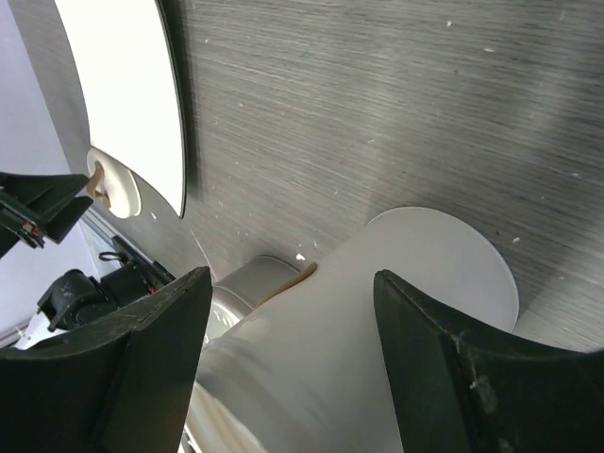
Input: Verify: the point at (123,78) has smaller depth from the camera than the point at (280,178). True or false?
Output: false
Input: More than 30 cm between the camera and the point at (275,323)? True or false?
Output: false
Input: How far back from the lens is the point at (169,342)?
Output: 10.3 cm
Input: What distance separates the point at (408,232) from the camera?
Output: 19.6 cm
Input: Estimate the true distance between the point at (275,323) and the point at (408,232).
Output: 9.2 cm
